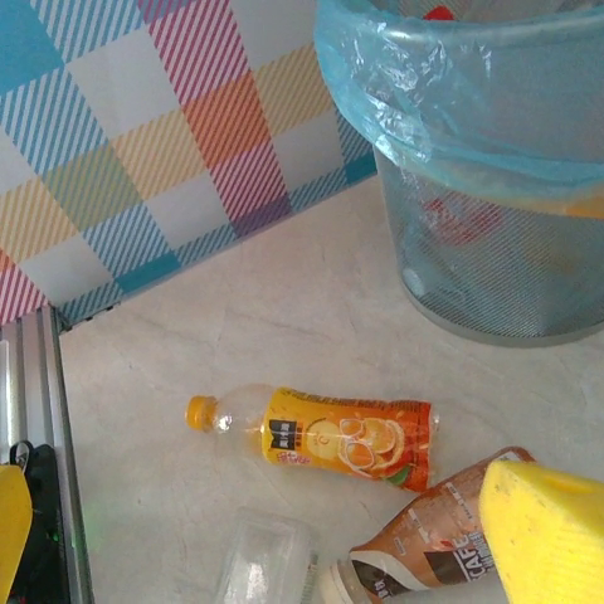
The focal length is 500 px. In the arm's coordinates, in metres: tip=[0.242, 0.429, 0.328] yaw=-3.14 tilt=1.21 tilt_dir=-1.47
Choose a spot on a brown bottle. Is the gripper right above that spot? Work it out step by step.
Brown bottle: pixel (430, 551)
Spot straight below the gripper: below the image
Gap right in the image ≈ 0.045 m
Gap up in the image ≈ 0.055 m
Image right, in the arm's axes = (cos(yaw), sin(yaw)) = (cos(-3.14), sin(-3.14)) = (-1.000, -0.002)
Image up, in the arm's axes = (-sin(yaw), cos(yaw)) = (0.002, -1.000)
Move = gap right × image right + gap up × image up = 0.045 × (-1.000, -0.002) + 0.055 × (0.002, -1.000) = (-0.045, -0.055) m
New position = tip + move = (0.242, 0.429) + (-0.045, -0.055) = (0.197, 0.374) m
Length of the move = √((-0.045)² + (-0.055)²) = 0.071 m
Lined up (within 0.02 m)? 0.071 ≥ 0.02, so no
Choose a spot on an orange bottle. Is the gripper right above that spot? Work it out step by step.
Orange bottle: pixel (352, 438)
Spot straight below the gripper: below the image
Gap right in the image ≈ 0.008 m
Gap up in the image ≈ 0.131 m
Image right, in the arm's axes = (cos(yaw), sin(yaw)) = (cos(-3.14), sin(-3.14)) = (-1.000, -0.002)
Image up, in the arm's axes = (-sin(yaw), cos(yaw)) = (0.002, -1.000)
Move = gap right × image right + gap up × image up = 0.008 × (-1.000, -0.002) + 0.131 × (0.002, -1.000) = (-0.008, -0.131) m
New position = tip + move = (0.242, 0.429) + (-0.008, -0.131) = (0.234, 0.298) m
Length of the move = √((-0.008)² + (-0.131)²) = 0.131 m
Lined up (within 0.02 m)? 0.131 ≥ 0.02, so no
